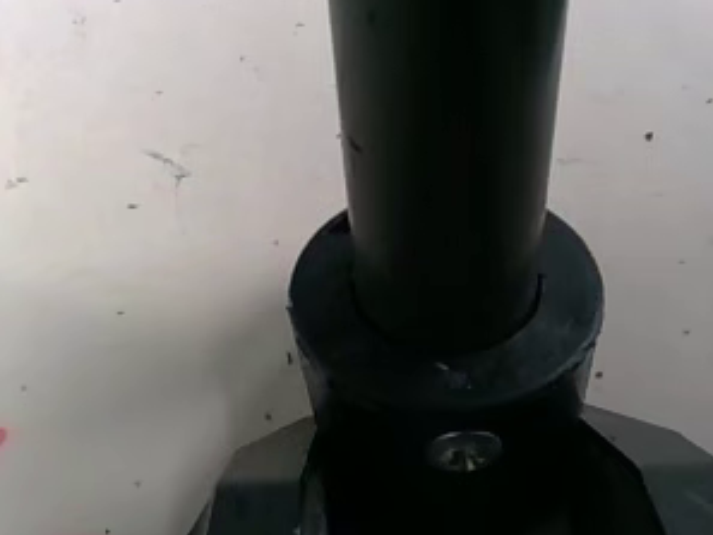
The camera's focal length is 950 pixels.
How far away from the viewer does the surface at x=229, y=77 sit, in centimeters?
15.2 cm
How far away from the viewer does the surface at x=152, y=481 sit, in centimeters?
10.4 cm
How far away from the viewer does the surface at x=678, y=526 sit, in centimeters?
7.0 cm
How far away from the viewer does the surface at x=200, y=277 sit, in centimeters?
12.4 cm
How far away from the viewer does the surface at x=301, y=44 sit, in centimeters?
15.8 cm
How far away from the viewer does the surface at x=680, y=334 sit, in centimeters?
11.5 cm
